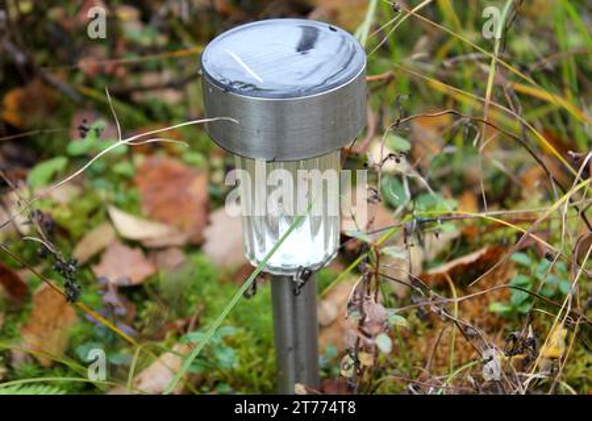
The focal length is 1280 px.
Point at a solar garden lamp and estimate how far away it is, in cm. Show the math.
Pixel: (288, 158)
Edge pixels: (280, 19), (294, 390)
Size in pixels = √((294 − 280)² + (390 − 19)²) = 371 px
Real size ≈ 12.5 cm
Depth = focal length × real size ÷ size in pixels = 1280 × 12.5 ÷ 371 = 43.1 cm
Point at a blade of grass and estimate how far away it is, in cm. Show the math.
Pixel: (229, 307)
Edge pixels: (165, 394), (307, 211)
Size in pixels = √((307 − 165)² + (394 − 211)²) = 232 px
Real size ≈ 7.7 cm
Depth = focal length × real size ÷ size in pixels = 1280 × 7.7 ÷ 232 = 42.5 cm
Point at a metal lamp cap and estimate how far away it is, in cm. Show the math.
Pixel: (284, 88)
Edge pixels: (204, 90), (365, 87)
Size in pixels = √((365 − 204)² + (90 − 87)²) = 161 px
Real size ≈ 5.2 cm
Depth = focal length × real size ÷ size in pixels = 1280 × 5.2 ÷ 161 = 41.3 cm
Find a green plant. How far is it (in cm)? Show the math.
Pixel: (528, 283)
Edge pixels: (491, 311), (565, 263)
Size in pixels = √((565 − 491)² + (311 − 263)²) = 88 px
Real size ≈ 3.4 cm
Depth = focal length × real size ÷ size in pixels = 1280 × 3.4 ÷ 88 = 49.5 cm
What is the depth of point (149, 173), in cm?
63.0
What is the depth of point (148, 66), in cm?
70.9
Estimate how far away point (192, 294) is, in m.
0.553
